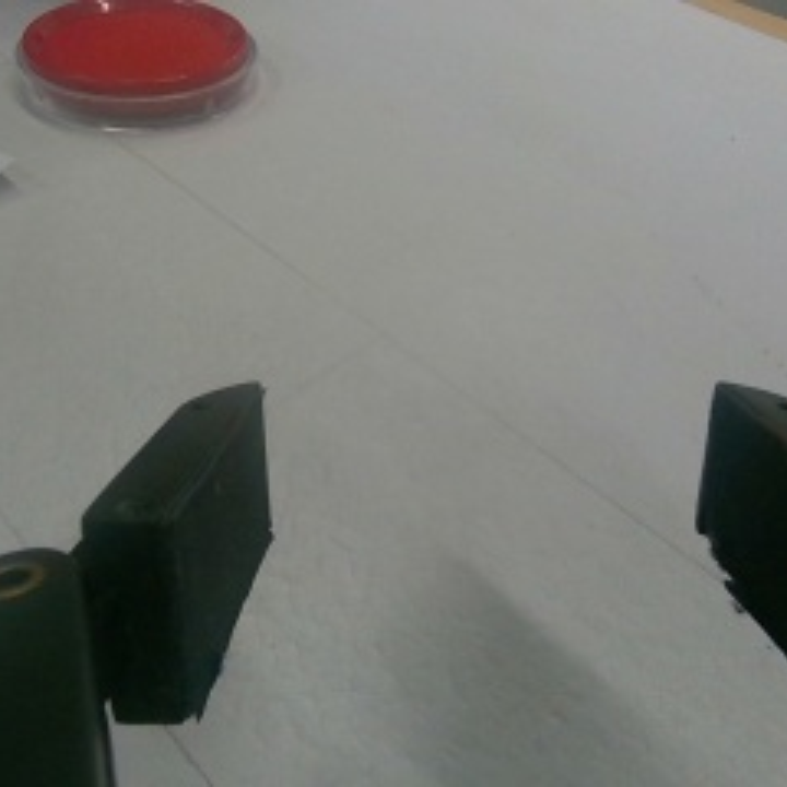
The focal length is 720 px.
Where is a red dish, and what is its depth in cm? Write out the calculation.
Location: (139, 50)
Edges: (21, 60), (250, 60)
Size in pixels = 250 - 21 = 229 px
Physical size ≈ 7.3 cm
Depth = focal length * physical size / size in pixels = 720 * 7.3 / 229 = 23.0 cm
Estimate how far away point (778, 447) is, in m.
0.081
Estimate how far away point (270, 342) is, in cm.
17.5
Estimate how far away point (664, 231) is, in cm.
22.4
